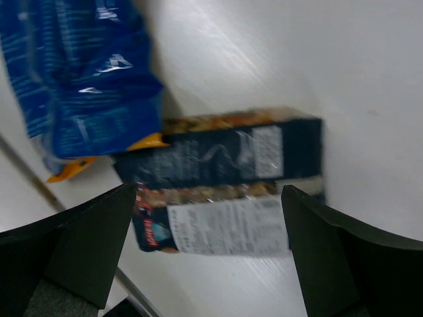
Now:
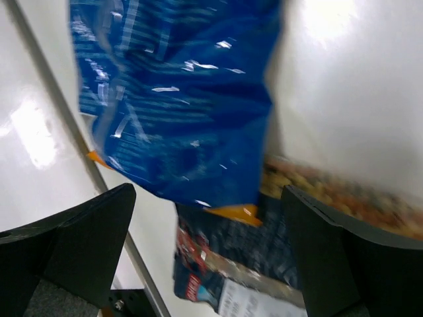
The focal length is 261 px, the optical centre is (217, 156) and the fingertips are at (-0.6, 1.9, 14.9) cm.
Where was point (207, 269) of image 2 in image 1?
[153, 207]
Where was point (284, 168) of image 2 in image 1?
[182, 120]
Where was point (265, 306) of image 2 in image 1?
[201, 214]
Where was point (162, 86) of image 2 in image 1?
[82, 89]
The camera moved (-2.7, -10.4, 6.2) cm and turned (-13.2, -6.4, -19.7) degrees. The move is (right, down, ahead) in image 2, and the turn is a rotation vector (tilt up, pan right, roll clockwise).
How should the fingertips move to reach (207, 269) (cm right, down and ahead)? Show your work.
Same point in image 1: (153, 207)
Lens distortion: small
Corrected for the turn = (153, 207) rotated by (13.2, 6.4, 19.7) degrees = (180, 128)
Parallax in y = 128 - 269 = -141 px
Pixels from centre = 128 - 156 = -28 px
Depth = (focal length × move down - pixels from centre × move ahead) / parallax = (261 × (-10.4) - (-28) × 6.2) / (-141) = (-2714.4 - (-173.6)) / (-141) = -2540.8 / (-141) = 18.0 cm
Right of the camera = (x - centre x) × depth / focal length = (207 - 217) × 18.0 / 261 = -0.7 cm
Down from the camera = (y - centre y) × depth / focal length = (269 - 156) × 18.0 / 261 = 7.8 cm
Offset = (right, down, depth) - fingertips = (-0.7, 7.8, 18.0) - (-0.6, 1.9, 14.9) = (-0.1, 5.9, 3.1) cm
If I closed now, would that point be between the fingertips? no
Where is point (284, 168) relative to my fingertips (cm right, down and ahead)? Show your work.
Same point in image 1: (182, 120)
Lens distortion: small
Corrected for the turn = (182, 120) rotated by (13.2, 6.4, 19.7) degrees = (235, 52)
Parallax in y = 52 - 168 = -116 px
Pixels from centre = 52 - 156 = -104 px
Depth = (focal length × move down - pixels from centre × move ahead) / parallax = (261 × (-10.4) - (-104) × 6.2) / (-116) = (-2714.4 - (-644.8)) / (-116) = -2069.6 / (-116) = 17.8 cm
Right of the camera = (x - centre x) × depth / focal length = (284 - 217) × 17.8 / 261 = 4.6 cm
Down from the camera = (y - centre y) × depth / focal length = (168 - 156) × 17.8 / 261 = 0.8 cm
Offset = (right, down, depth) - fingertips = (4.6, 0.8, 17.8) - (-0.6, 1.9, 14.9) = (5.2, -1.1, 2.9) cm
If I closed now, would that point be between the fingertips? no
